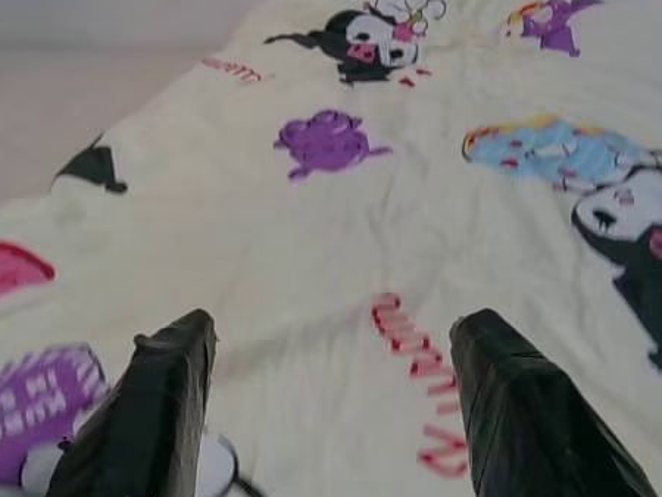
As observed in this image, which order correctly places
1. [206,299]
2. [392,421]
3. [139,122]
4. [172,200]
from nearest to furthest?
1. [392,421]
2. [206,299]
3. [172,200]
4. [139,122]

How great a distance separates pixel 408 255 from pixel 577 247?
114 mm

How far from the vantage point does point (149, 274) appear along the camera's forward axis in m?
0.41

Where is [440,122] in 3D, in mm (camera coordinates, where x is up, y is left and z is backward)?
(122, -105, -599)

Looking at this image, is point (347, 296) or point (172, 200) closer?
point (347, 296)

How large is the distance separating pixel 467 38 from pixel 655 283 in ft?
1.63

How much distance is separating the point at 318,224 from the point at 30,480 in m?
0.27

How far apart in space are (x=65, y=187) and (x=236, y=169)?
0.493ft

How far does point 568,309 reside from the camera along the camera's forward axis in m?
0.37

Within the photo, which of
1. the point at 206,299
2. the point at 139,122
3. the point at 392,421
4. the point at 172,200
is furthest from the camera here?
the point at 139,122

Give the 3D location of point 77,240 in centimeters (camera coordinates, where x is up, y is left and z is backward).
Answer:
(0.6, 19.3, -44.0)

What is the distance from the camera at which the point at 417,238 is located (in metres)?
0.44

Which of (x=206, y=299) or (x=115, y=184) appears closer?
(x=206, y=299)

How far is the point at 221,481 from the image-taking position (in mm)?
273

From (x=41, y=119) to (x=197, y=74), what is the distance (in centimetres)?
24.0

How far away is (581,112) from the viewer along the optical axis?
592 millimetres

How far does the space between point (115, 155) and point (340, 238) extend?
253 millimetres

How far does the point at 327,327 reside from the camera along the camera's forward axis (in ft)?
1.18

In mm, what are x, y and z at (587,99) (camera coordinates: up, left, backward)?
(146, -250, -617)

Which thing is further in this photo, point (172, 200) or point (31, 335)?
point (172, 200)

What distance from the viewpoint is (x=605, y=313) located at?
1.212ft

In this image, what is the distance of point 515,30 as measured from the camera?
30.76 inches

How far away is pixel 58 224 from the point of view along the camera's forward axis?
45.8 centimetres
